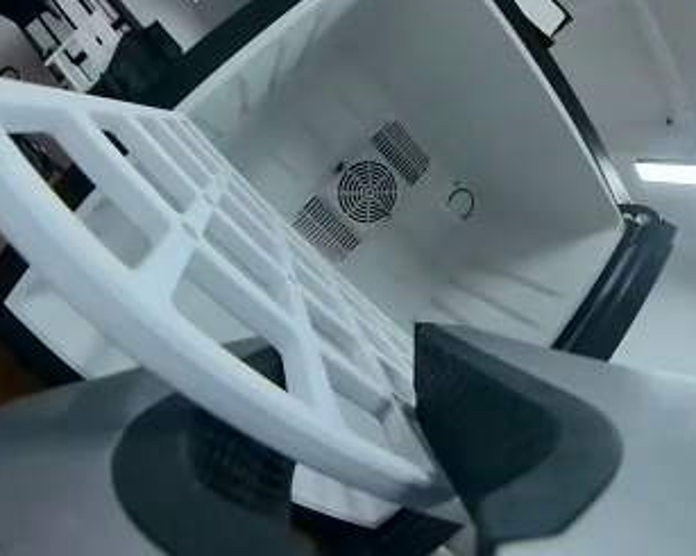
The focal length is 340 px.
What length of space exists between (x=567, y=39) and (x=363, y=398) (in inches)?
118.59

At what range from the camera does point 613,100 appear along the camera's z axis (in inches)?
80.91

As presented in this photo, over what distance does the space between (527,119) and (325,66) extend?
24.4 centimetres

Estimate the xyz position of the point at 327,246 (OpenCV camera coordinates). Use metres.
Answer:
(-0.026, -0.040, 0.439)

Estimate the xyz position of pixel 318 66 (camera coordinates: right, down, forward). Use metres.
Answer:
(-0.038, -0.248, 0.351)

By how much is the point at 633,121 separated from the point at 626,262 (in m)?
2.92

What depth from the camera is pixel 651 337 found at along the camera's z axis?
2417 mm

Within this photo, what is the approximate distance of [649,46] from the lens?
1420 millimetres

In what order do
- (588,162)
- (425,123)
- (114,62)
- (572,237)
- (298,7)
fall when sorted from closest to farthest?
(298,7) < (588,162) < (572,237) < (425,123) < (114,62)

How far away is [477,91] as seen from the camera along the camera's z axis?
0.955 feet

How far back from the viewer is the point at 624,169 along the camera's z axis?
233.8 cm

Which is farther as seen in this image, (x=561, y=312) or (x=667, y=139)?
(x=667, y=139)

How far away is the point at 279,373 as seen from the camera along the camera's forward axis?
0.281 feet

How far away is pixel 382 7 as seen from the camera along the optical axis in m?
0.26

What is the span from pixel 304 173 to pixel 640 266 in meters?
0.39

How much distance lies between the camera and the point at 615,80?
6.174 feet

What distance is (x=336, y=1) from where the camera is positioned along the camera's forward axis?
189 millimetres

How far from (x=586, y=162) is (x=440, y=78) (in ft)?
0.57

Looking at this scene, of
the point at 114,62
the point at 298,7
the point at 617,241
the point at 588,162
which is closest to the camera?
the point at 298,7

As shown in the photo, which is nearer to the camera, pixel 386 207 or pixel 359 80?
pixel 359 80

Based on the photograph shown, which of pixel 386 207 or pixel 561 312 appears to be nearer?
pixel 561 312

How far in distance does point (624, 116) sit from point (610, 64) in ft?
1.67

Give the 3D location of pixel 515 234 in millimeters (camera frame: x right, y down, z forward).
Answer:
(221, -48, 423)
